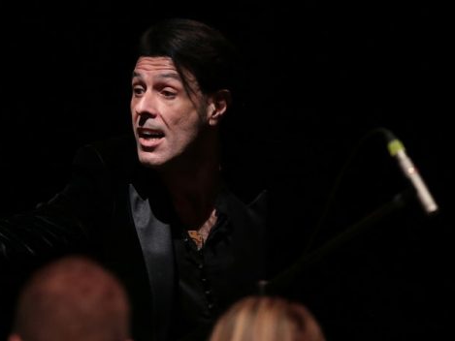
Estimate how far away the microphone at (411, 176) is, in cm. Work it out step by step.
Opposite edges: (386, 132), (434, 213)
True size parallel to the image plane ~ 21.6 cm
Size in the image = sqrt((434 - 386)**2 + (213 - 132)**2) = 94 px
Focal length ~ 2660 px
Depth = focal length * true size / size in the image = 2660 * 21.6 / 94 = 611.2 cm
